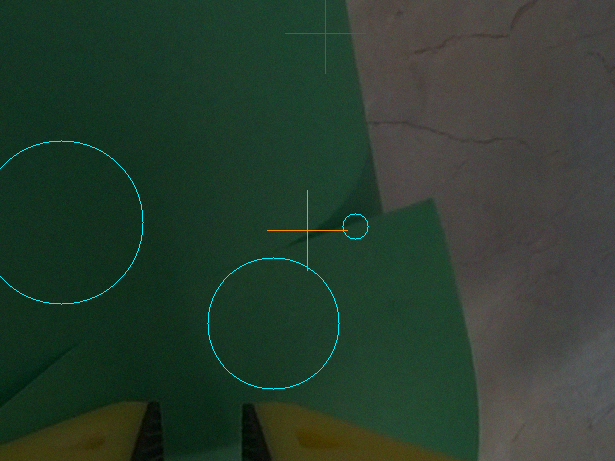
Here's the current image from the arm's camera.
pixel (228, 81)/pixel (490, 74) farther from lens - pixel (490, 74)
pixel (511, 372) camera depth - 0.177 m
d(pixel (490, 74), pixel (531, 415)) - 0.093 m
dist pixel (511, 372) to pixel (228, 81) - 0.115 m
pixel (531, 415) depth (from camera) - 0.191 m
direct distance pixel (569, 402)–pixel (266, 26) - 0.155 m
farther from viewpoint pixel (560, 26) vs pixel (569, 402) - pixel (569, 402)
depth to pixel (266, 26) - 0.095 m
